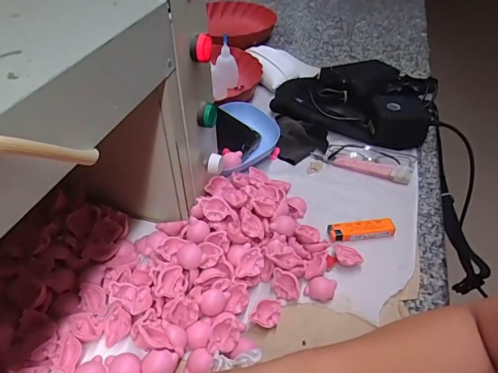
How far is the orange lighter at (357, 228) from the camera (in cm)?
49.3
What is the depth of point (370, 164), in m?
0.59
